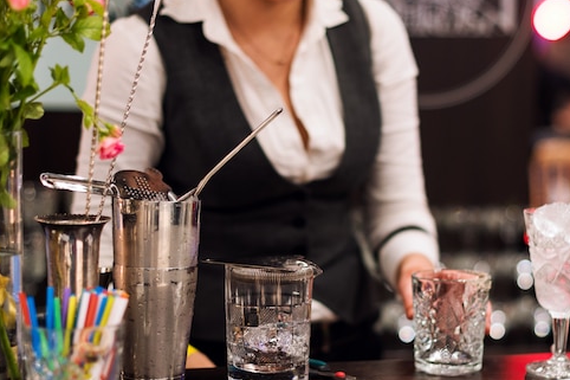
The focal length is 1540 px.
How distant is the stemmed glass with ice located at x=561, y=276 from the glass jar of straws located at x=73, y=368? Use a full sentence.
Measured point to point, the glass jar of straws located at x=73, y=368 and the stemmed glass with ice located at x=561, y=276 are 0.54 metres apart.

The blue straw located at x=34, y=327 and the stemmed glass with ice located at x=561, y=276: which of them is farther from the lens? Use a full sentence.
For the blue straw located at x=34, y=327 versus the stemmed glass with ice located at x=561, y=276, the deeper object is the stemmed glass with ice.

